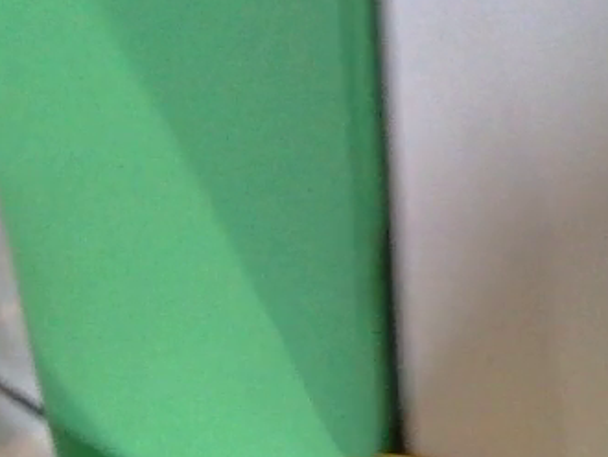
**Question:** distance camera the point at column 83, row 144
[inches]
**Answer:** 5.4 in

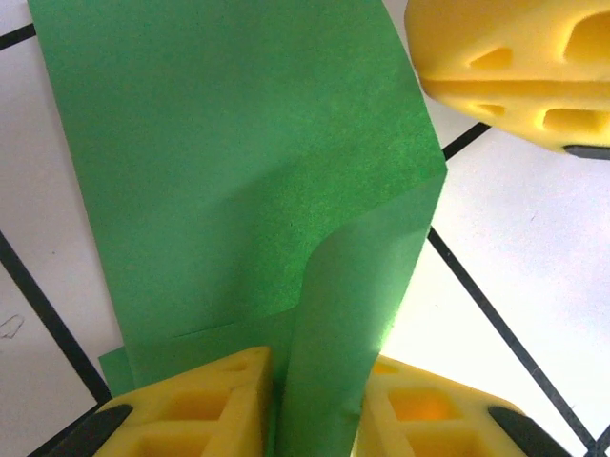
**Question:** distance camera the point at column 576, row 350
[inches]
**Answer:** 4.7 in

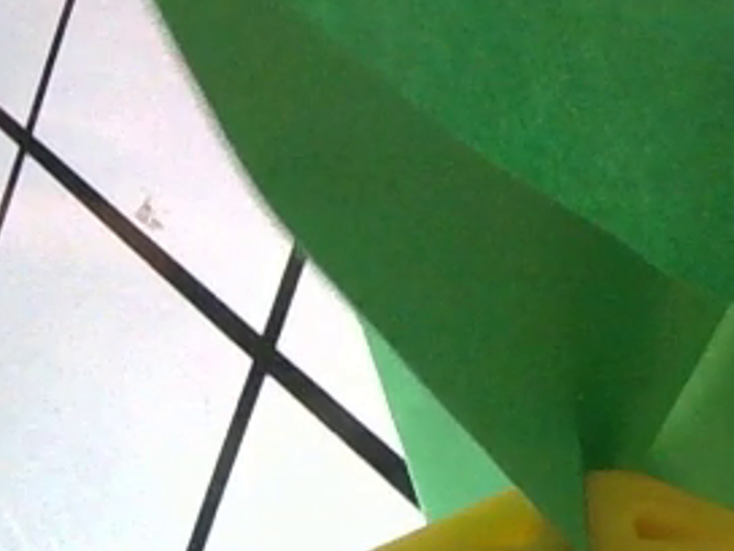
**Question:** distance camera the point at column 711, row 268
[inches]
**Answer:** 3.8 in

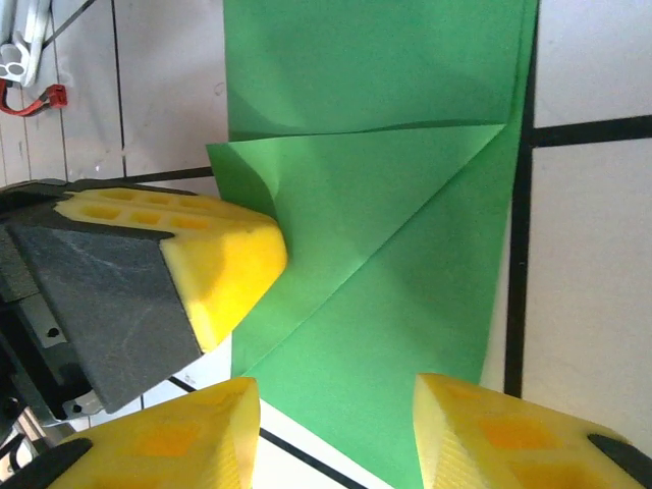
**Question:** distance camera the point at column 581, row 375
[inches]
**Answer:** 3.1 in

